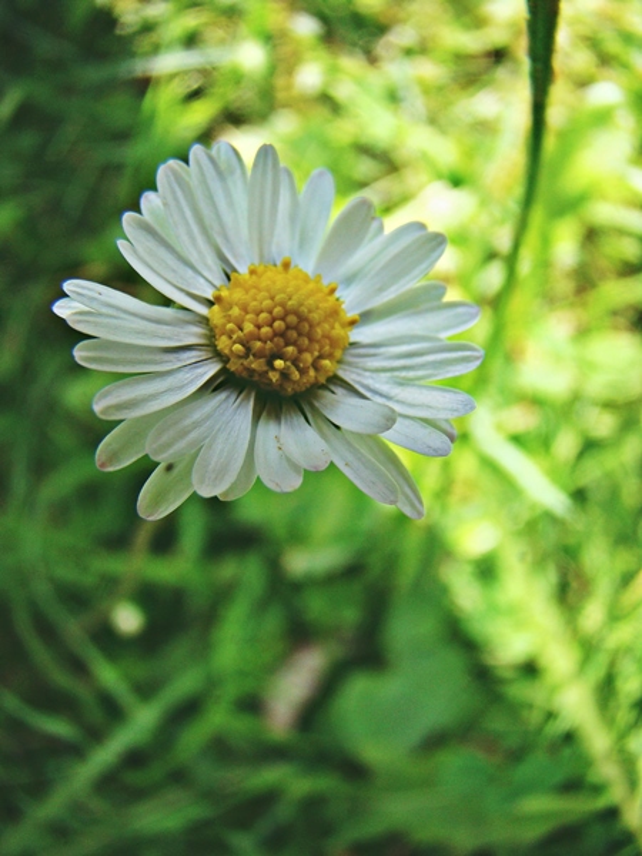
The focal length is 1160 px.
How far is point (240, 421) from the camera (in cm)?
6.2
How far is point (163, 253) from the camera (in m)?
0.064
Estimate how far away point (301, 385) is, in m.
0.063
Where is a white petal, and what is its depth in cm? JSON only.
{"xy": [127, 306], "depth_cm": 6.1}
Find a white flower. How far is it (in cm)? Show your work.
Pixel: (268, 340)
Edge pixels: (67, 293), (470, 400)
Size in pixels = sqrt((470 - 67)^2 + (400 - 293)^2) = 417 px
Real size: about 2.3 cm
Depth = focal length * real size / size in pixels = 1160 * 2.3 / 417 = 6.4 cm
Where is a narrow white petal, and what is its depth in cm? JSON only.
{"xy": [131, 318], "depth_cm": 6.1}
